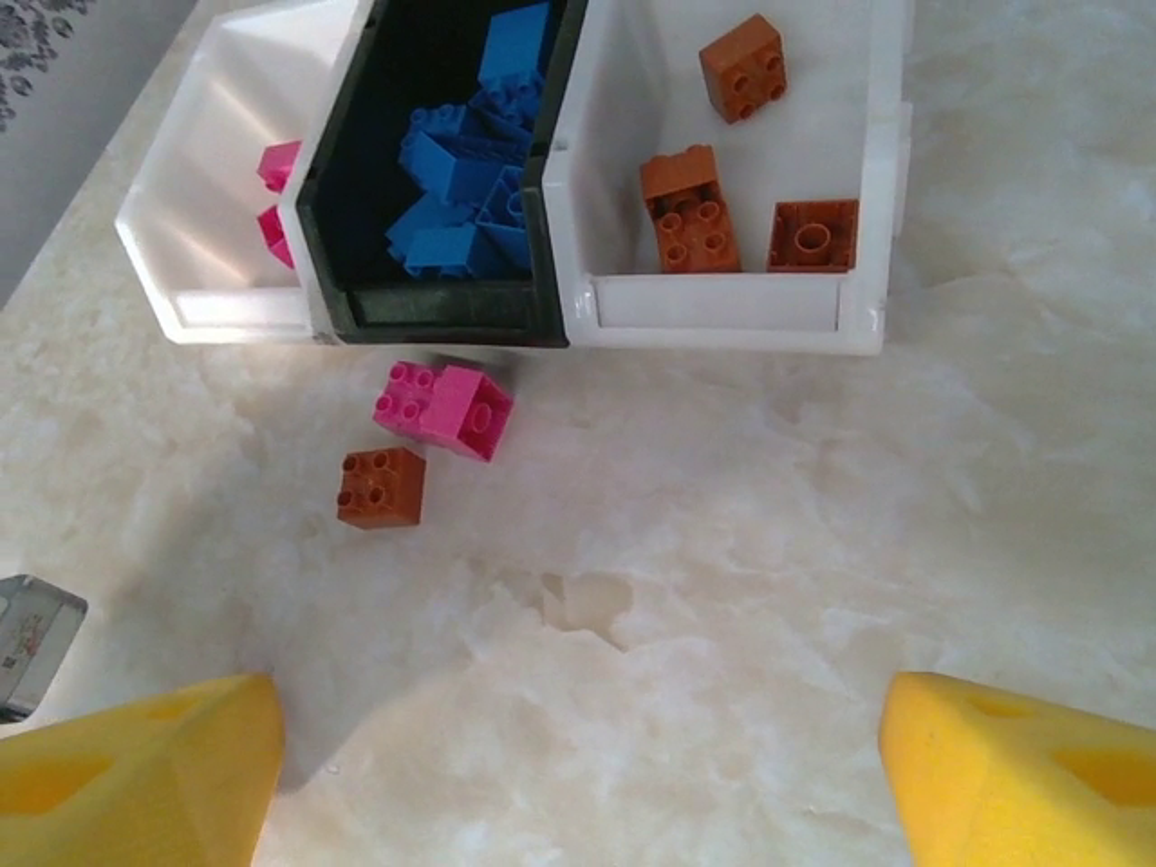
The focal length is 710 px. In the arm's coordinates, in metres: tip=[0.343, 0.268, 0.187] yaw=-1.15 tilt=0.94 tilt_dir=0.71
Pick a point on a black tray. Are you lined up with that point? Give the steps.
Black tray: at (436, 324)
Going straight down, the gripper lands at: (767, 741)
Gap right in the image ≈ -0.119 m
Gap up in the image ≈ 0.173 m
Image right, in the arm's axes = (cos(yaw), sin(yaw)) = (cos(-1.15), sin(-1.15)) = (0.408, -0.913)
Image up, in the arm's axes = (-sin(yaw), cos(yaw)) = (0.913, 0.408)
Move = gap right × image right + gap up × image up = -0.119 × (0.408, -0.913) + 0.173 × (0.913, 0.408) = (0.109, 0.179) m
Target = tip + move = (0.343, 0.268) + (0.109, 0.179) = (0.452, 0.447) m
Distance to move = √(0.109² + 0.179²) = 0.210 m
Lined up (within 0.02 m)? 0.210 ≥ 0.02, so no
